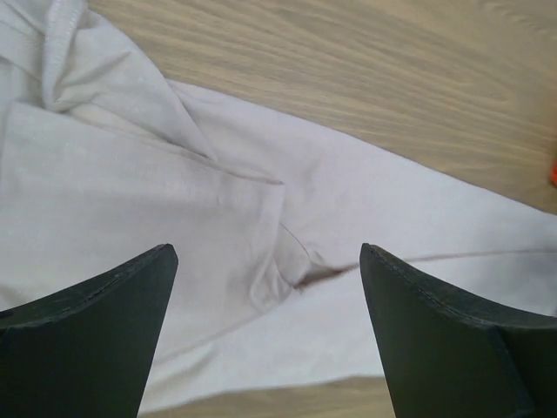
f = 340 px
Looking at the spot at <104, 37> and the spot at <212, 400>, the camera sits closer to the spot at <104, 37>.
The 3D distance between the spot at <65, 346> and the spot at <461, 129> comes to 15 inches.
The spot at <65, 346> and the spot at <497, 183> differ in depth, and the closer of them is the spot at <65, 346>.
The camera depth at the spot at <461, 129> is 14 inches.
In camera coordinates, the spot at <238, 284> has a depth of 11 inches.
The spot at <285, 177> lies at roughly 11 inches from the camera.
As the crow flies, the spot at <104, 37> to the spot at <285, 177> is 6 inches.
